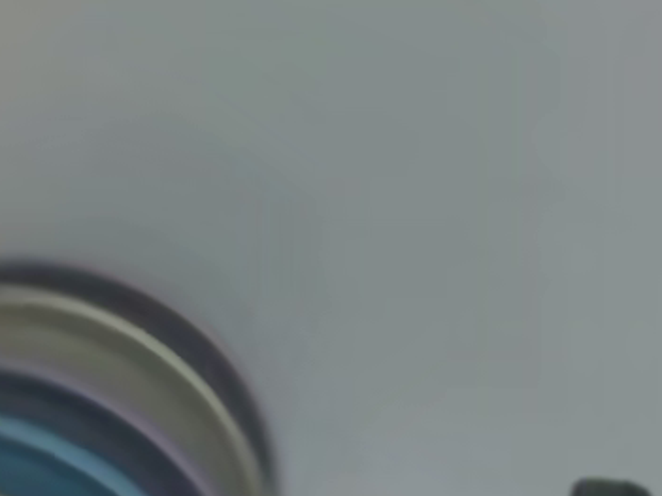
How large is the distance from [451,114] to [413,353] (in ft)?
0.411

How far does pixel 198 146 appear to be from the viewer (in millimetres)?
454

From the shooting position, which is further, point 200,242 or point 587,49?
point 200,242

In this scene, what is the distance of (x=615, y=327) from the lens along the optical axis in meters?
0.473

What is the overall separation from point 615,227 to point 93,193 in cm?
21.2

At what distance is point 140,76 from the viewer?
43.8 cm

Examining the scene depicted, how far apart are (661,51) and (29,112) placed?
0.789 ft

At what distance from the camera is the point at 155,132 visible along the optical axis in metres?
0.454

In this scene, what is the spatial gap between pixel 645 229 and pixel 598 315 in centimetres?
4.7

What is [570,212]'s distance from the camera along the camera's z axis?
17.38 inches

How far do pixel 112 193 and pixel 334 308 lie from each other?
0.106 metres

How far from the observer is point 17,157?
47.4 cm

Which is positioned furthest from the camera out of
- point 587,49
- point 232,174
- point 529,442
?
point 529,442

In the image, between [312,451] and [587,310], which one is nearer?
[587,310]

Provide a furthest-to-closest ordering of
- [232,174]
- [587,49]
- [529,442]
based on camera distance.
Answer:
1. [529,442]
2. [232,174]
3. [587,49]

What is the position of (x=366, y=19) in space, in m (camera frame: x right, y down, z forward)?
(0.013, -0.080, 0.406)

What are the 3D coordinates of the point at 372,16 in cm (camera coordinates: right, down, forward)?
(1.5, -8.1, 40.5)

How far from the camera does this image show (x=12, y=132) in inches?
18.36

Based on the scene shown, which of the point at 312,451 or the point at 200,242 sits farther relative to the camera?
the point at 312,451

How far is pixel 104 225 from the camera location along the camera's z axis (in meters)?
0.489

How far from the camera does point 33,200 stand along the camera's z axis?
48.8 cm

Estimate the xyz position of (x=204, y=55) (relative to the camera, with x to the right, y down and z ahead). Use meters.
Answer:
(-0.047, -0.071, 0.427)

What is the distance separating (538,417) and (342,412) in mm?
90
